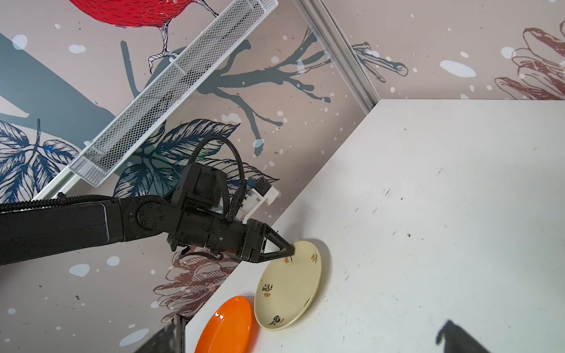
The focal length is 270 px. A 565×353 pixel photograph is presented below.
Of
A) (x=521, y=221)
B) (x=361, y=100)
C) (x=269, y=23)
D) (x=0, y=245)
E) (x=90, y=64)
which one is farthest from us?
(x=361, y=100)

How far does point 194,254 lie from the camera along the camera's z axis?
2.236ft

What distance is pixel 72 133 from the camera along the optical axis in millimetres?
562

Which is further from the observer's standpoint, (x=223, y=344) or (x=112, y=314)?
(x=112, y=314)

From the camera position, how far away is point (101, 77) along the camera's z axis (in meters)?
0.556

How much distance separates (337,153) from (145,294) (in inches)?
21.99

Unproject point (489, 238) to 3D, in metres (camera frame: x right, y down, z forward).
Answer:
(0.238, 0.067, 0.280)

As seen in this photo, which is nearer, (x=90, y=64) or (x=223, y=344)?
(x=223, y=344)

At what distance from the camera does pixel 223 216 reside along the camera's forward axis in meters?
0.473

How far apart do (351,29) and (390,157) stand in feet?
0.987

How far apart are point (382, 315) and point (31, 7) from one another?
71.4cm

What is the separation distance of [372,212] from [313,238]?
0.129m

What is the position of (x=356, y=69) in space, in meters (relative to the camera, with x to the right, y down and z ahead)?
(0.191, -0.253, 0.670)

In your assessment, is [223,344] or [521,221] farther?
[223,344]

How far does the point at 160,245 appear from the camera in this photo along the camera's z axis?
65.3 cm

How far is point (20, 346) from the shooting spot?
61.1 centimetres

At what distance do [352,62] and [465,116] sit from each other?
0.323 m

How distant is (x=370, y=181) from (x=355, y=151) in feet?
0.392

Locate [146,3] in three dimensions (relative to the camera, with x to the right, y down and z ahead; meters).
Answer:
(-0.252, -0.306, 0.550)

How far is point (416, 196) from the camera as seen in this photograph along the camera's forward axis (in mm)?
394

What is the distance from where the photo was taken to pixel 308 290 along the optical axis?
43.1 cm

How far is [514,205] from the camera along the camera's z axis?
28.3 centimetres

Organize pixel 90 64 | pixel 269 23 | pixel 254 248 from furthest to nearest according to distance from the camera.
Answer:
pixel 269 23, pixel 90 64, pixel 254 248
